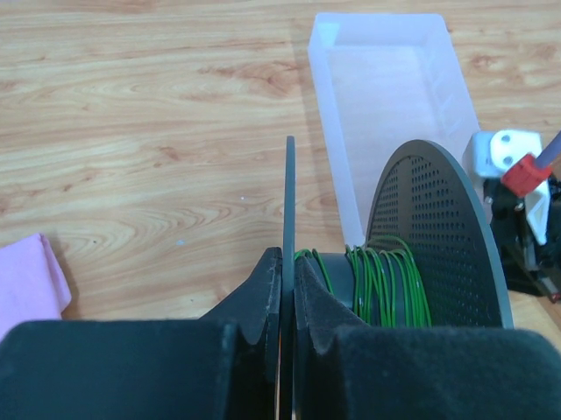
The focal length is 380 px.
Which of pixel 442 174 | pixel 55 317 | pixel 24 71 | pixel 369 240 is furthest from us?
pixel 24 71

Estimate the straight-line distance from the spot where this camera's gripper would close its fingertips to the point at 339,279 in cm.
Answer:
3.3

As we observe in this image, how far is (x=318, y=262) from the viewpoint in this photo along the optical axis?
0.583 feet

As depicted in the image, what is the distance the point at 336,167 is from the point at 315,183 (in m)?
0.032

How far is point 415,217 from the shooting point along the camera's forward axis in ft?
0.572

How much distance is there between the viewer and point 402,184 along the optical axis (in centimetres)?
19.3

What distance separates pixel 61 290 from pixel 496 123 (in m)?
0.558

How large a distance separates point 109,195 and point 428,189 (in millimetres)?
354

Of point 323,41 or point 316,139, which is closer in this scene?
point 316,139

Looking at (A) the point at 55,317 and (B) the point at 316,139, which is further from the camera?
(B) the point at 316,139

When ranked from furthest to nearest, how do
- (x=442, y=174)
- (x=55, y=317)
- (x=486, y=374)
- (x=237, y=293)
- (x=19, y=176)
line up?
(x=19, y=176) > (x=55, y=317) > (x=442, y=174) > (x=237, y=293) > (x=486, y=374)

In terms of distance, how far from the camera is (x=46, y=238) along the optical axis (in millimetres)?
370

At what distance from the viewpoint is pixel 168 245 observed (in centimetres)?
40.3

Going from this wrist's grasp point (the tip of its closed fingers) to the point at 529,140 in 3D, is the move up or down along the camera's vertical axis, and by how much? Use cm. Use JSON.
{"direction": "up", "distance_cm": 6.7}

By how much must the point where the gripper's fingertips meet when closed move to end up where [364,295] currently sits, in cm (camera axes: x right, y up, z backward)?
(3.4, -1.7, -1.5)

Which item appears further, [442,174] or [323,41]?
[323,41]

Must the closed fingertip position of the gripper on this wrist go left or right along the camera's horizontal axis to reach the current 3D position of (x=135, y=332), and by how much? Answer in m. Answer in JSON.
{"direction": "left", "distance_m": 0.016}

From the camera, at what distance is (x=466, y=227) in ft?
0.421

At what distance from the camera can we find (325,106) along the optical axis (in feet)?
1.468

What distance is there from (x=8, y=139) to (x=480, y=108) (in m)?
0.588

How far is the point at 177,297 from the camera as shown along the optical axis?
0.386 meters

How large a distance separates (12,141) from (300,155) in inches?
12.62

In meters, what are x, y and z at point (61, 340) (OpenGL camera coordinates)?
(-0.019, -0.012, -0.033)

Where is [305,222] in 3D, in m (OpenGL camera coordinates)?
(0.029, -0.015, -0.429)

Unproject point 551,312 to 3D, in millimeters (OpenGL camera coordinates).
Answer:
(312, -118, -420)

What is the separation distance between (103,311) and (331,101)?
1.067 ft

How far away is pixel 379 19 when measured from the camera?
1.587 feet
